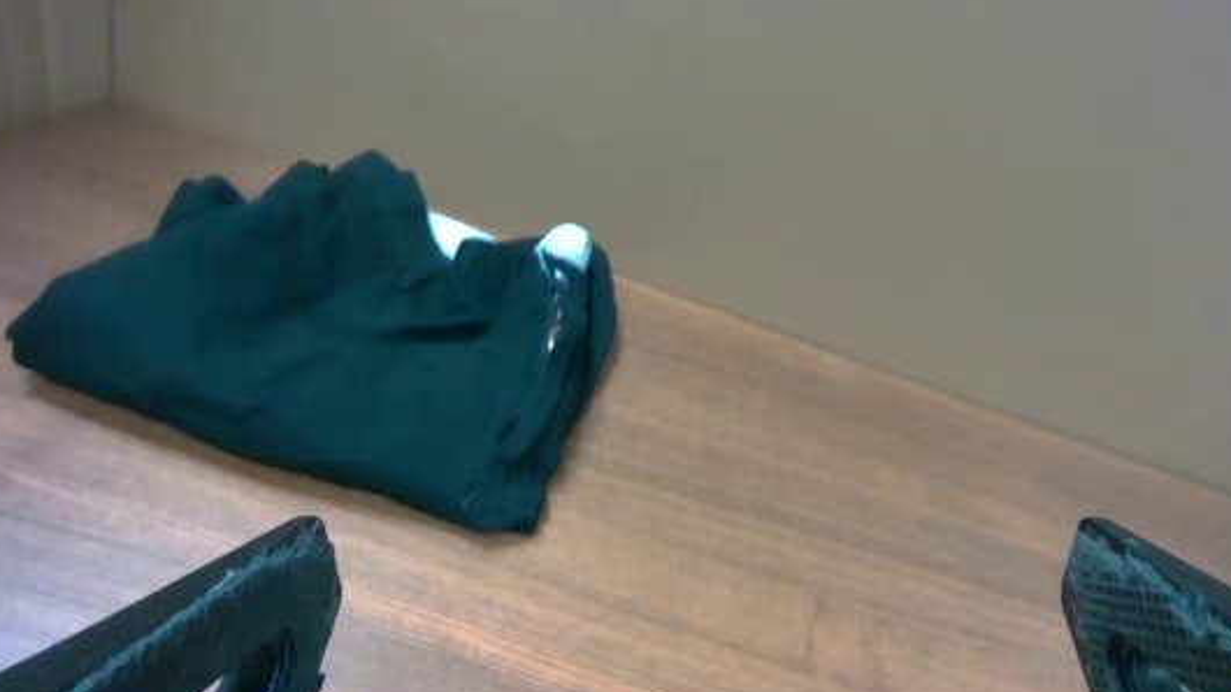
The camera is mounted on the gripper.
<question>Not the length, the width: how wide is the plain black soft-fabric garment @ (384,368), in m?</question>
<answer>It's about 0.242 metres across.</answer>
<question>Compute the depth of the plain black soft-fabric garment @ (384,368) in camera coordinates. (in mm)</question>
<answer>The camera is 394 millimetres from the plain black soft-fabric garment @ (384,368).</answer>
